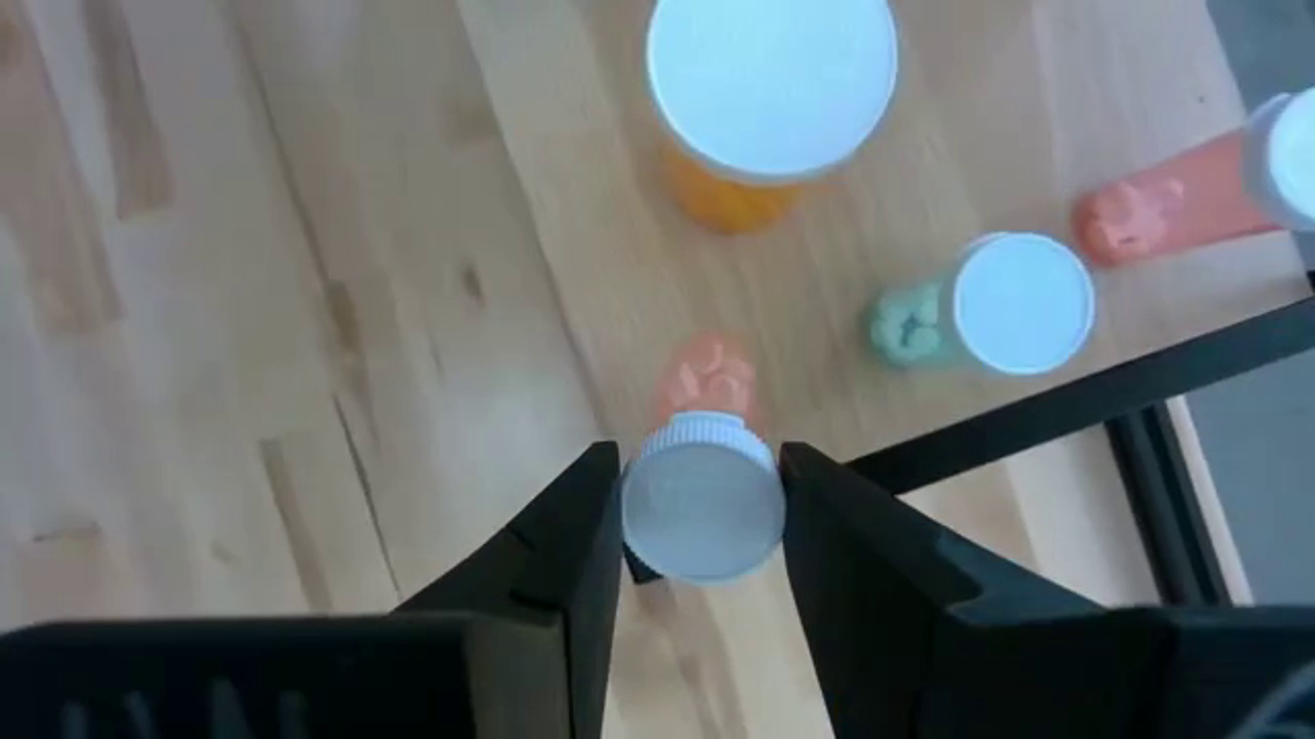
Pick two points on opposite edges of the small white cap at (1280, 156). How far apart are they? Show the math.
Real size ≈ 2.3 cm
Endpoints: (1280, 97), (1280, 222)
Apparent size = 222 - 97 = 125 px
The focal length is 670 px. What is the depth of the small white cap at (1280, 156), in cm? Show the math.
Distance from the camera = focal length * real size / apparent size = 670 * 2.3 / 125 = 12.3 cm
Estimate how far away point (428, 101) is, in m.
0.340
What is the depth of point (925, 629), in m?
0.061
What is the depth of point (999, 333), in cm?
12.2
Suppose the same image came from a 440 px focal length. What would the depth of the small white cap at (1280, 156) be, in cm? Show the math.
Distance from the camera = focal length * real size / apparent size = 440 * 2.3 / 125 = 8.1 cm
